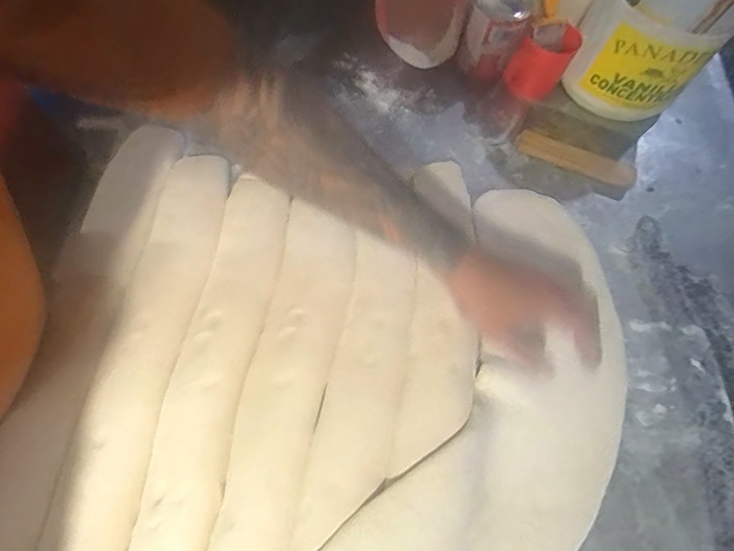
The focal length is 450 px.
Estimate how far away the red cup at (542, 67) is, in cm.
61.1
